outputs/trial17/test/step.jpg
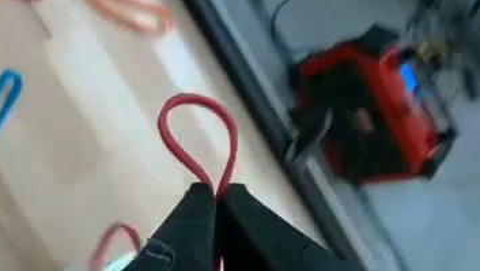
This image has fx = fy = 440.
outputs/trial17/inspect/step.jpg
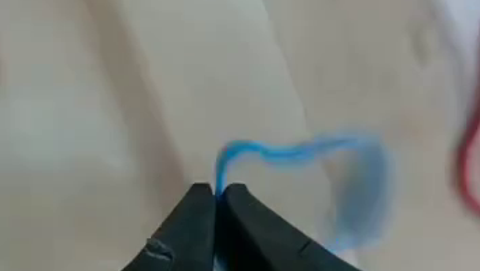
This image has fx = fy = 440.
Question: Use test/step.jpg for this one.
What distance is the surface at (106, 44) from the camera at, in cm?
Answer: 34 cm

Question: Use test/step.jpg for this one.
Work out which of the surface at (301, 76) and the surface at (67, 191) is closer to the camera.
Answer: The surface at (67, 191)

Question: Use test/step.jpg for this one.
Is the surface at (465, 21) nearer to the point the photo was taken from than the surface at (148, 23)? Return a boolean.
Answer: False

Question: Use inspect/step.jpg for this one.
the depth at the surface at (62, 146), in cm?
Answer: 14 cm

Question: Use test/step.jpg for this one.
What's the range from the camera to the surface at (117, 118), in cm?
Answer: 33 cm

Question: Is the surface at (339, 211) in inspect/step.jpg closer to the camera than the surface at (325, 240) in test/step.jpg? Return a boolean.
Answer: True

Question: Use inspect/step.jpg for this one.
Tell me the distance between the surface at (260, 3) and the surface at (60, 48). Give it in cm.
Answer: 7 cm

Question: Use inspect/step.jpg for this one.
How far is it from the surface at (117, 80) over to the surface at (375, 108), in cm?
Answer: 9 cm

